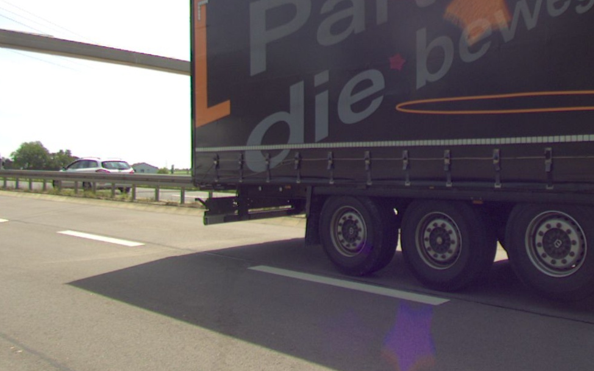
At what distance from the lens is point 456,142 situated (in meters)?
5.90

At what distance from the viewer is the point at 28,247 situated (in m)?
10.7

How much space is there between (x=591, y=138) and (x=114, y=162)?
75.1 feet

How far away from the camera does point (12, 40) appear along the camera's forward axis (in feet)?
87.9

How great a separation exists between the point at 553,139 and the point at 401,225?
2.25 m

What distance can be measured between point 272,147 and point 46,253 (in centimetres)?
428

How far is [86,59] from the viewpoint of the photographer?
94.9 feet

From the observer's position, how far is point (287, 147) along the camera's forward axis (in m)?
7.83

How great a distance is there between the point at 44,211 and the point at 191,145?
10.1m

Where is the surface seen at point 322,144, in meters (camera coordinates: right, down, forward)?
(0.32, -0.49, 7.32)

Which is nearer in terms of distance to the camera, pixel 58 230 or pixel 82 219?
pixel 58 230

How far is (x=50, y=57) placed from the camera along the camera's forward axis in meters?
28.5

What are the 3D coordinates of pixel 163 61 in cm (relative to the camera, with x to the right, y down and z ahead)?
(-662, -613, 3132)

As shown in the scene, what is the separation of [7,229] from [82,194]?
9733 millimetres

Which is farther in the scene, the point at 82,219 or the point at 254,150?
the point at 82,219

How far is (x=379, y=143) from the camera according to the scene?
21.8 feet

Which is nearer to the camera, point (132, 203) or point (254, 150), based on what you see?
point (254, 150)

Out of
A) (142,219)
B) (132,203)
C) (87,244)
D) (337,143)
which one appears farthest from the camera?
(132,203)

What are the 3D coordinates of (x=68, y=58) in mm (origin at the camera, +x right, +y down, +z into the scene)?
(-10268, -5681, 28968)

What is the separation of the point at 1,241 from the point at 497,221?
9206mm

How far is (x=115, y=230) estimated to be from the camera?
1266 cm

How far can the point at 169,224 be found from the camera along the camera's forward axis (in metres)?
13.6

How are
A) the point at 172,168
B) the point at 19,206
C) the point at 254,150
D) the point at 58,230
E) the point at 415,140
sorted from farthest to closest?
the point at 172,168, the point at 19,206, the point at 58,230, the point at 254,150, the point at 415,140
